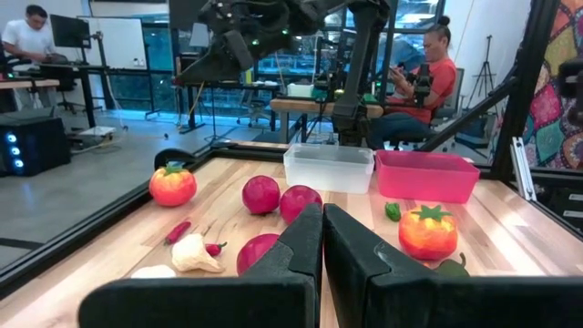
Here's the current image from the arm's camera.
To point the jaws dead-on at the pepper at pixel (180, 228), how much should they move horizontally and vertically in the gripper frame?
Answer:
182 millimeters left, then 182 millimeters down
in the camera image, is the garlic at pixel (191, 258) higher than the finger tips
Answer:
no
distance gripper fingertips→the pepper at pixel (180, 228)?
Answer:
about 386 millimeters
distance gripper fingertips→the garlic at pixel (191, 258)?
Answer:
about 290 millimeters
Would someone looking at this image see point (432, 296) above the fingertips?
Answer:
no
